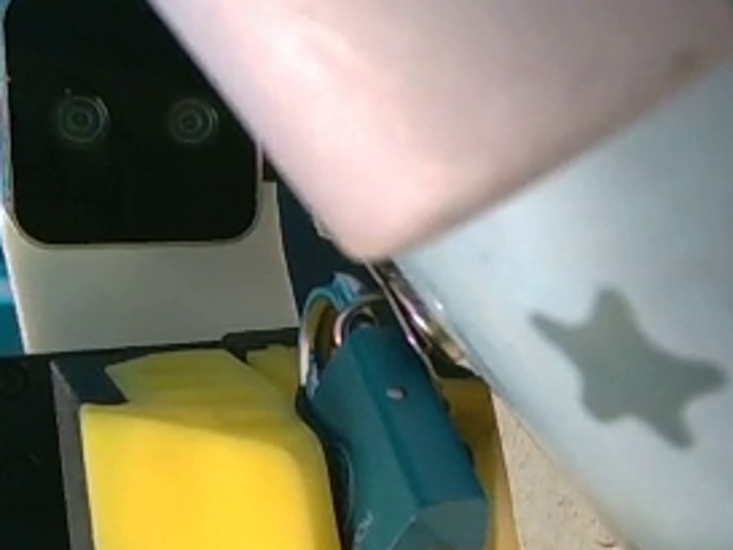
How far does the camera sit from point <81, 304>?
(1) 1.835 m
(2) 0.186 m
(3) 0.856 m
(4) 0.399 m
=> (2) 0.186 m
Compared with point <248, 331>, is point <361, 376> farther from the camera?
(1) Yes
(2) No
=> (2) No
Estimate depth: point <245, 529>.
(1) 0.237 m
(2) 0.053 m
(3) 0.112 m
(4) 0.025 m
=> (3) 0.112 m
How far away does point <280, 304> sit from the point where this was shot?
(1) 0.196 m
(2) 0.274 m
=> (1) 0.196 m
What's the distance to point <280, 478> from the camera position?
(1) 0.052 m
(2) 0.112 m
(3) 0.240 m
(4) 0.024 m
=> (2) 0.112 m
Find the distance between point <285, 253> and the camera.
(1) 0.199 m
(2) 0.292 m
(3) 0.135 m
(4) 0.430 m
=> (1) 0.199 m
How far does point <245, 529> sit from point <361, 376>?
(1) 0.042 m
(2) 0.010 m
(3) 0.005 m
(4) 0.021 m
=> (4) 0.021 m
